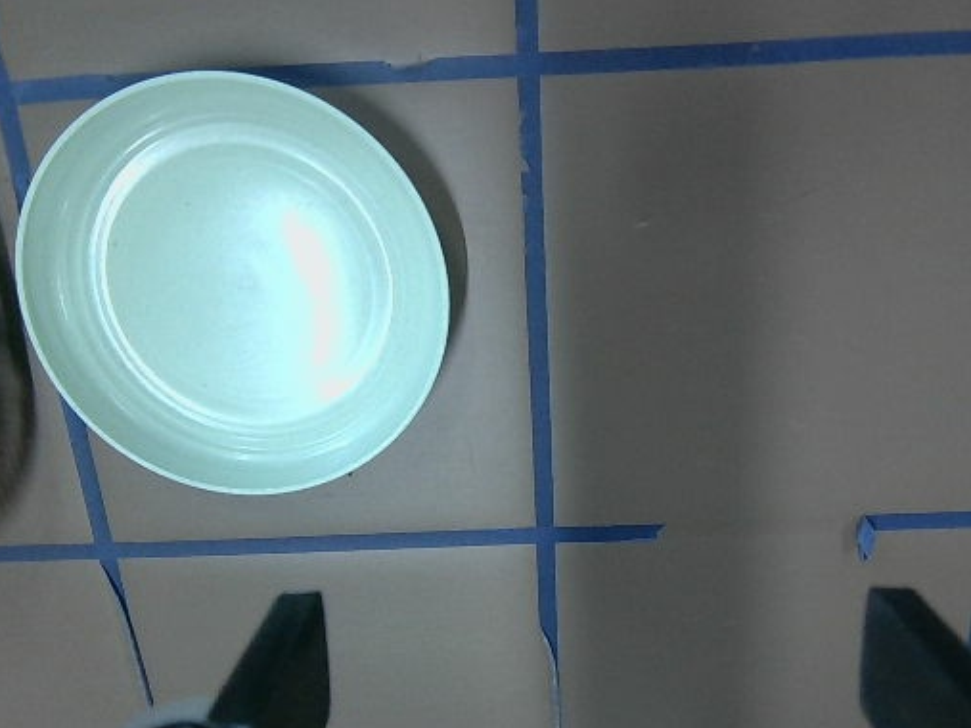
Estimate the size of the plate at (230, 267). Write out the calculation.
Actual size ≈ 19.5 cm
Edge pixels: (73, 124), (390, 441)
Size in the image = √((390 - 73)² + (441 - 124)²) = 448 px
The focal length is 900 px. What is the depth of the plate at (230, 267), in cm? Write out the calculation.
Distance from the camera = focal length · actual size / size in the image = 900 · 19.5 / 448 = 39.2 cm
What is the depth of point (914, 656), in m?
0.125
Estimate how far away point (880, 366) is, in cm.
44.1
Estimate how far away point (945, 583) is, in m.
0.484
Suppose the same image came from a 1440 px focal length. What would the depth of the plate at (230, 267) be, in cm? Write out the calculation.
Distance from the camera = focal length · actual size / size in the image = 1440 · 19.5 / 448 = 62.7 cm
